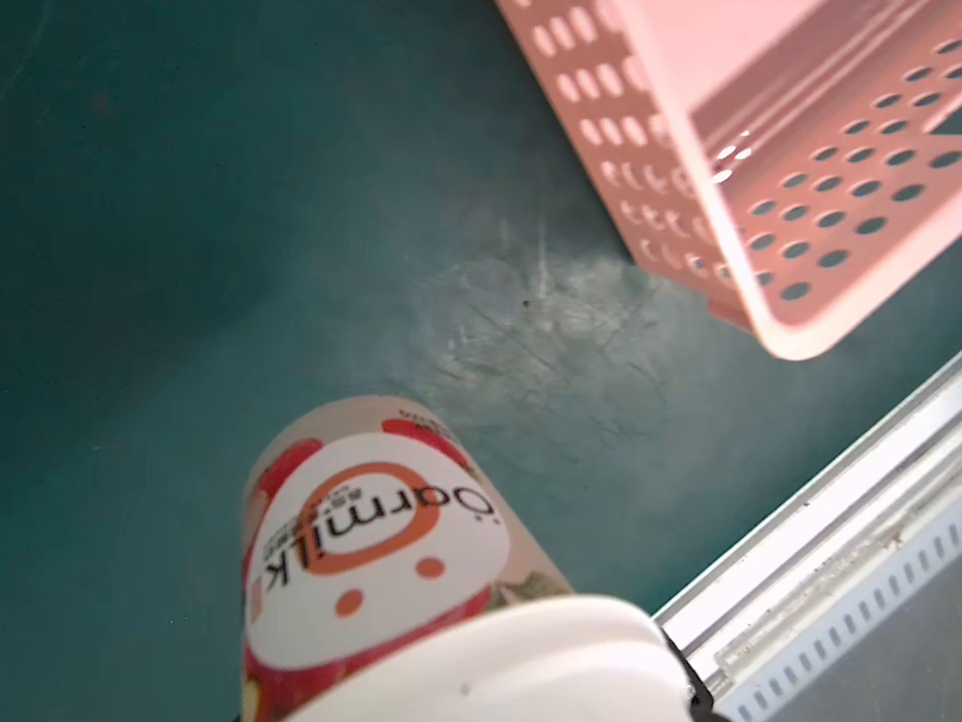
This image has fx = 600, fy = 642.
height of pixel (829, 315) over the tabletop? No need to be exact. Roughly 3 inches.
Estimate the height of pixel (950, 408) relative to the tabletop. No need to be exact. Roughly 0 inches.
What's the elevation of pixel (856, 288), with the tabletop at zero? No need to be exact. Roughly 3 inches.
